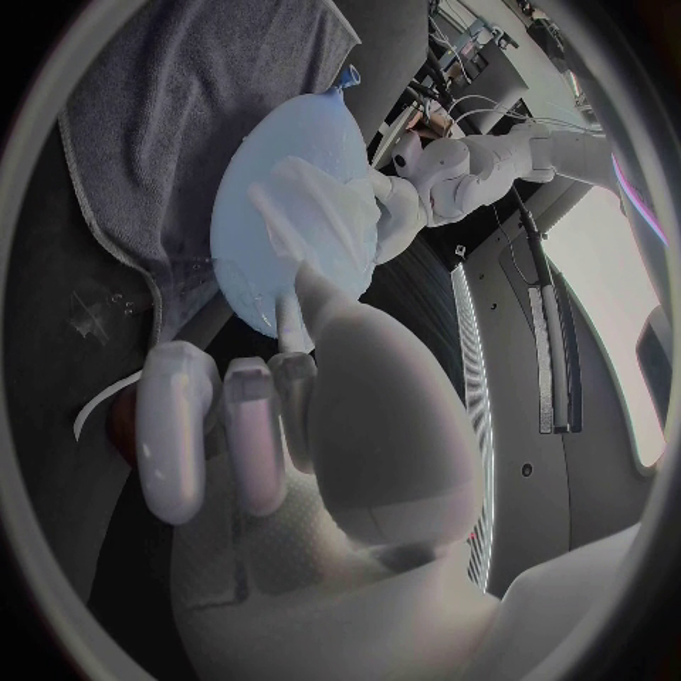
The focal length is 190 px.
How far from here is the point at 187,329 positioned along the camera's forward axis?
0.752 feet

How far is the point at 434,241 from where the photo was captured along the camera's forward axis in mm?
2358

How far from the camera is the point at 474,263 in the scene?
208.2 centimetres

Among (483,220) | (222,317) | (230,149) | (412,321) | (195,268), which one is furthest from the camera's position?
(483,220)

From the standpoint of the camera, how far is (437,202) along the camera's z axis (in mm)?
229

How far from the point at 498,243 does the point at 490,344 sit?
3.787ft

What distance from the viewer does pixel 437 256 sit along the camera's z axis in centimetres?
242.6

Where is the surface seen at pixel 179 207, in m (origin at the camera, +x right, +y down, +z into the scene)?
(-0.129, -0.088, 0.113)

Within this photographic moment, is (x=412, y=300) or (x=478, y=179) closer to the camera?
(x=478, y=179)

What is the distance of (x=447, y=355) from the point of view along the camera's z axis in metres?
1.569

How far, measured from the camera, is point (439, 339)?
1.574 metres

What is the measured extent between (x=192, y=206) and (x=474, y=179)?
33.8cm

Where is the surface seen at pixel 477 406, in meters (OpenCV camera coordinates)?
(1.226, 0.459, 1.348)

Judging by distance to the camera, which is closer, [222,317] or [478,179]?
[478,179]

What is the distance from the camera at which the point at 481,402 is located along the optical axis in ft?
4.363

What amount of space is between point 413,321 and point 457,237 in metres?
1.644

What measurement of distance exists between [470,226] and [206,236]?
9.541 ft

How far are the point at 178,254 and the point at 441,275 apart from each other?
8.740 feet

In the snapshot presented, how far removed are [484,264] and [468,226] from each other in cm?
49.4

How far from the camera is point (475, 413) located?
52.31 inches

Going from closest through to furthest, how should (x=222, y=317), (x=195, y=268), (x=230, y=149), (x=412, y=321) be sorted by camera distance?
(x=230, y=149)
(x=195, y=268)
(x=222, y=317)
(x=412, y=321)

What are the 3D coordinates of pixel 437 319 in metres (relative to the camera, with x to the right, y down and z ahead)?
(0.986, -0.156, 1.688)

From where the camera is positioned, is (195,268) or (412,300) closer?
(195,268)
